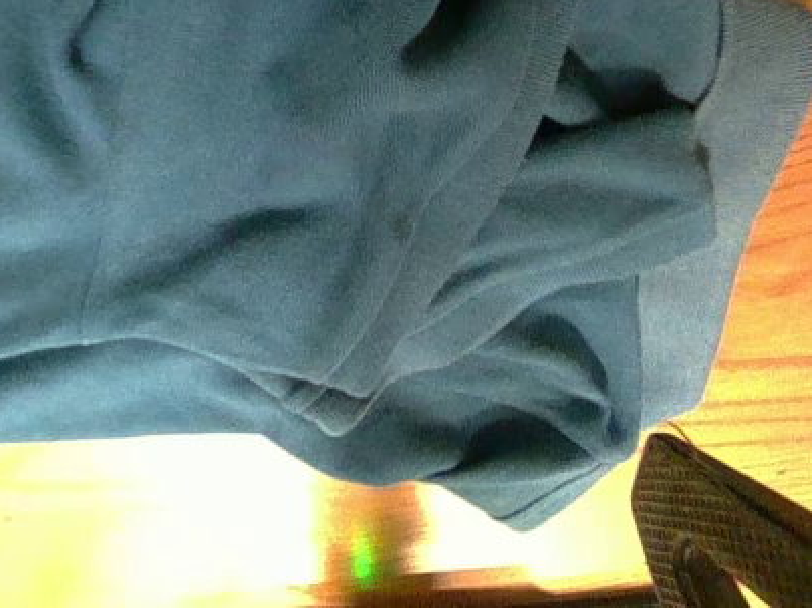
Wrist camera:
Q: Given the gripper's current pointing direction, how far ahead of the fingertips is the blue cloth at (x=299, y=172)?
A: Roughly 0.123 m.
Q: Please state the horizontal and vertical adjustment that aligns the gripper's axis with the blue cloth at (x=299, y=172).
A: Move 0.005 m to the left and 0.006 m up.
